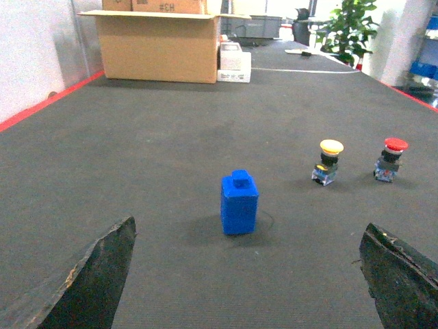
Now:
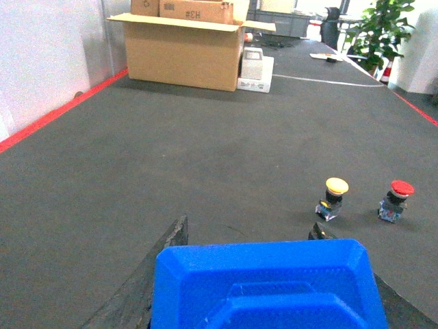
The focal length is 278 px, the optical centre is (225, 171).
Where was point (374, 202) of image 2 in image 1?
[368, 166]
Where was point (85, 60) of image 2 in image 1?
[58, 59]
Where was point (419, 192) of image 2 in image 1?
[411, 154]
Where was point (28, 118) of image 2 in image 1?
out of view
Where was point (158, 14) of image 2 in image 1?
[131, 9]
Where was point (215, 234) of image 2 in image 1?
[211, 206]
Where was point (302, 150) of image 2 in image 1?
[290, 128]
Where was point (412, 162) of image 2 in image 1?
[398, 131]
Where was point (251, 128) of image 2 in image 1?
[236, 112]
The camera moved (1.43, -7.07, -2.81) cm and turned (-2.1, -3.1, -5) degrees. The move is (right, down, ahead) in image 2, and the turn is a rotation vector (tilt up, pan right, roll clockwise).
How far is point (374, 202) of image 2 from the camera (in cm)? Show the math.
Match in image 1: (368, 166)
Lens distortion: small
Without the rotation = (368, 166) rotated by (2.1, 3.1, 5) degrees = (388, 169)
Disparity in y = 169 - 202 = -33 px
Pixels from centre = 169 - 171 = -2 px
Depth = (focal length * move down - pixels from centre * move ahead) / disparity = (278 * (-7.07) - (-2) * (-2.81)) / (-33) = (-1965.46 - 5.62) / (-33) = -1971.08 / (-33) = 59.7 cm
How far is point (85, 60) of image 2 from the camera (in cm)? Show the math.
Match in image 1: (58, 59)
Lens distortion: small
Without the rotation = (58, 59) rotated by (2.1, 3.1, 5) degrees = (86, 37)
Disparity in y = 37 - 60 = -23 px
Pixels from centre = 37 - 171 = -134 px
Depth = (focal length * move down - pixels from centre * move ahead) / disparity = (278 * (-7.07) - (-134) * (-2.81)) / (-23) = (-1965.46 - 376.54) / (-23) = -2342 / (-23) = 101.8 cm
